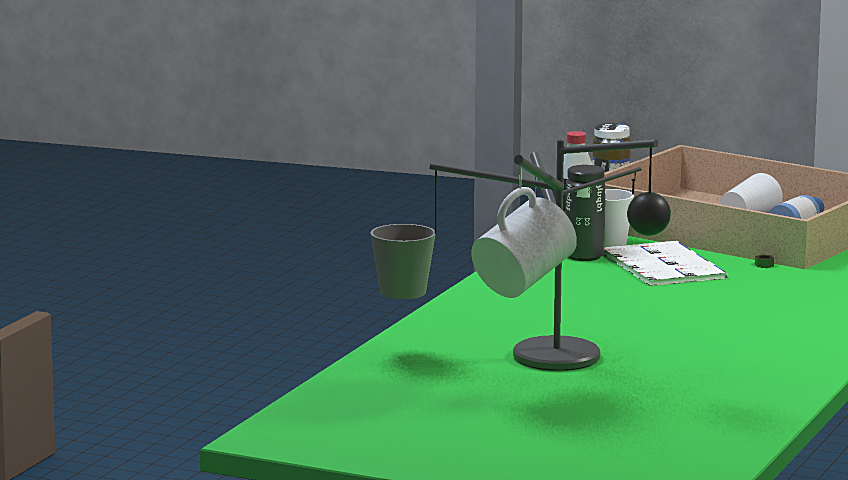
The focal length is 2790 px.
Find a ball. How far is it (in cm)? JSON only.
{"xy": [648, 213], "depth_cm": 357.9}
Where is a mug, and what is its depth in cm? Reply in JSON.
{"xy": [523, 244], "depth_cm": 355.5}
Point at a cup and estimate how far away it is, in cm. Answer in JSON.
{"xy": [754, 194], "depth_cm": 438.6}
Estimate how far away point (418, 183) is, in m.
7.33
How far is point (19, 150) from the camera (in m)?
7.65
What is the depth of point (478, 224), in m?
5.91
